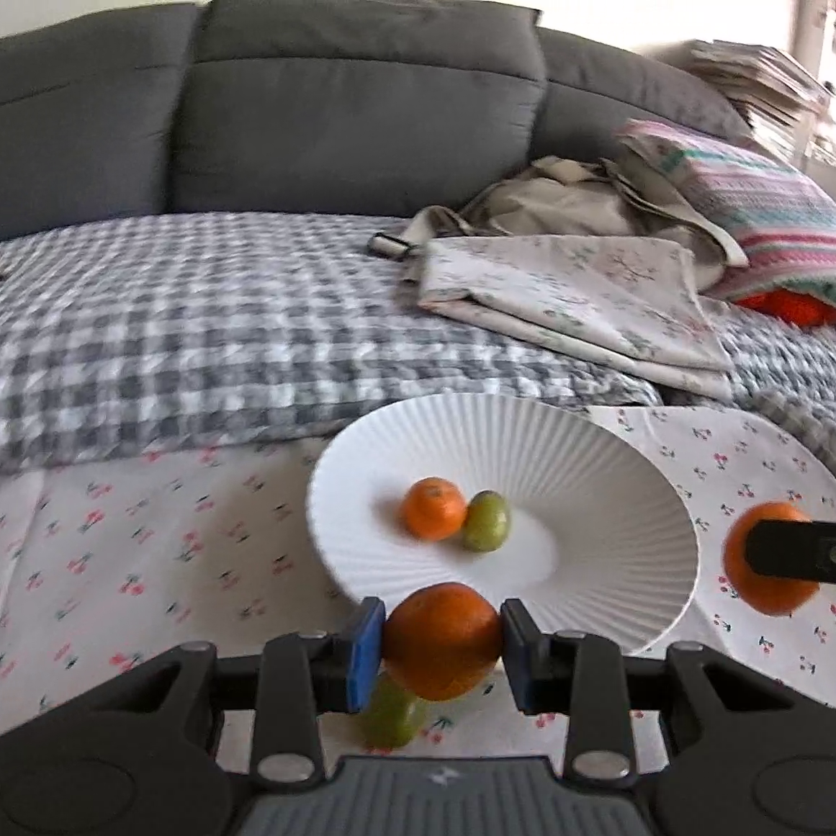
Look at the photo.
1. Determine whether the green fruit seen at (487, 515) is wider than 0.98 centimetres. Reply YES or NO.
YES
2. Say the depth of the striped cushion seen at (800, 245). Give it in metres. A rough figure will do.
0.52 metres
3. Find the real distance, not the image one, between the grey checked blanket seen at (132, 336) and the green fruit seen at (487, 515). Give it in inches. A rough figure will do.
11 inches
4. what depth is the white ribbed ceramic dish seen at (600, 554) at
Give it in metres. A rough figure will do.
0.30 metres
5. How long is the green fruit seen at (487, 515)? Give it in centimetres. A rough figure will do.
3 centimetres
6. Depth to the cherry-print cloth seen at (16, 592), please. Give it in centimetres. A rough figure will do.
23 centimetres
